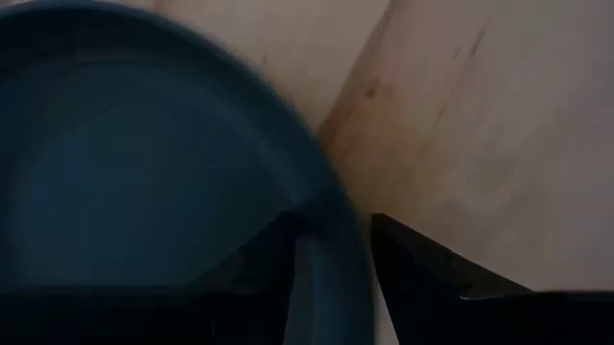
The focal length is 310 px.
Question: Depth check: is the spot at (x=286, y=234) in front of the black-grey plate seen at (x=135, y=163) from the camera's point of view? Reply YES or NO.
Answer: YES

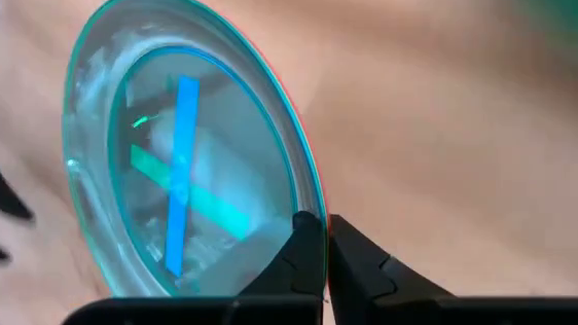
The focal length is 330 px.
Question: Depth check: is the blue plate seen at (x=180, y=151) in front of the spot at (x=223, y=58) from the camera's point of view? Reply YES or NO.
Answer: NO

